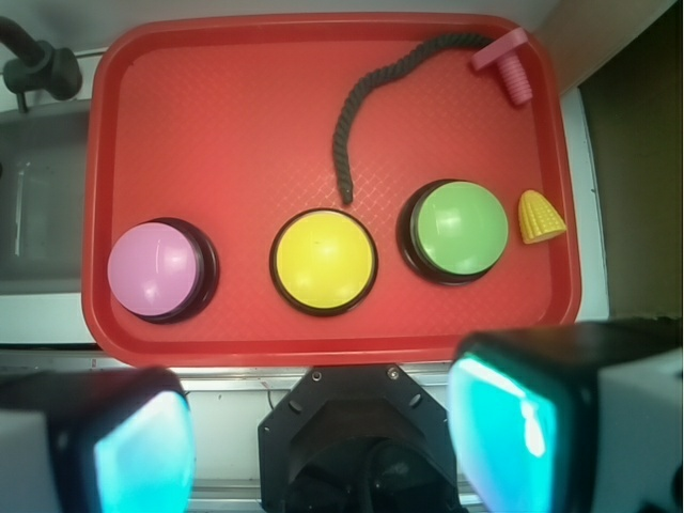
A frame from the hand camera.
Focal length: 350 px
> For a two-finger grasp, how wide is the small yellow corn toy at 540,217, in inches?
~1.1 inches.
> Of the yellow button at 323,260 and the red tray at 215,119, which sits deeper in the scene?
The red tray.
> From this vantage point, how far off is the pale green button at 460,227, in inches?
~10.2 inches.
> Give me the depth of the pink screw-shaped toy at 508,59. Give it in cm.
~29.4 centimeters.
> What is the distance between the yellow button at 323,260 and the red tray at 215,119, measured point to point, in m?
~0.160 meters.
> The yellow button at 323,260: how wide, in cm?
~7.7 centimeters.
